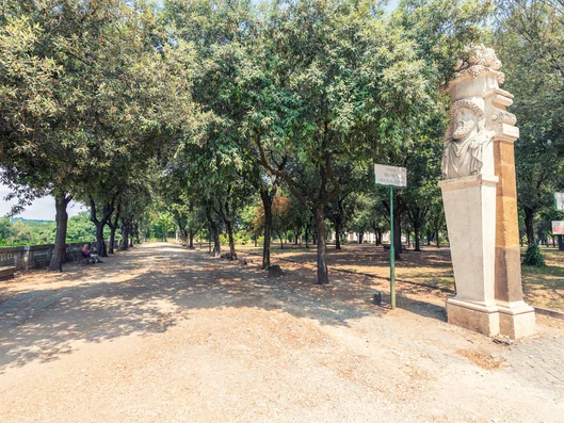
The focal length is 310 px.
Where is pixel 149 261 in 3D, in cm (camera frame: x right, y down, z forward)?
(-903, 342, 2116)

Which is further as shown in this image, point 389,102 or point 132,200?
point 132,200

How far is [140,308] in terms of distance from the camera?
755 cm

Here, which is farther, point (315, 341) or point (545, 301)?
point (545, 301)

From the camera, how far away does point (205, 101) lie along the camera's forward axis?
25.5 feet

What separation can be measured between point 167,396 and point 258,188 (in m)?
12.0

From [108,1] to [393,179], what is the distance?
7.04 meters

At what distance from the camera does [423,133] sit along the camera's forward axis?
13.6 meters

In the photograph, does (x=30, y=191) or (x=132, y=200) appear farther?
(x=132, y=200)

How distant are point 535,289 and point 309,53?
9833 mm

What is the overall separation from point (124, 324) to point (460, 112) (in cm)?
798

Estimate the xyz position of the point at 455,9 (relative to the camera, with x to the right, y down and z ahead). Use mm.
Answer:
(4029, -4702, 7337)

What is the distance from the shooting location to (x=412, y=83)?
6.19 m

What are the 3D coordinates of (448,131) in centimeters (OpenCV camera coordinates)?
(346, -167, 659)

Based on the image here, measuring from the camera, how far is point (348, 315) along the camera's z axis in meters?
6.84

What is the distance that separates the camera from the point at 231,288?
10.3m

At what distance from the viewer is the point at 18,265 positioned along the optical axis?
14321 mm

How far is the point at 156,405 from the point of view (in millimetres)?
3243

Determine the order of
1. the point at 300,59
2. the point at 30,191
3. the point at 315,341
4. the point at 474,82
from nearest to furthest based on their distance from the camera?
the point at 315,341 < the point at 474,82 < the point at 300,59 < the point at 30,191

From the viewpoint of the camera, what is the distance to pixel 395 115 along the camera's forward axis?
22.5 ft

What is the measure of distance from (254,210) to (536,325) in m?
28.6

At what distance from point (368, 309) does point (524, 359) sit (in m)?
3.11

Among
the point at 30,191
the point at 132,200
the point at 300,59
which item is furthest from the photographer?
the point at 132,200
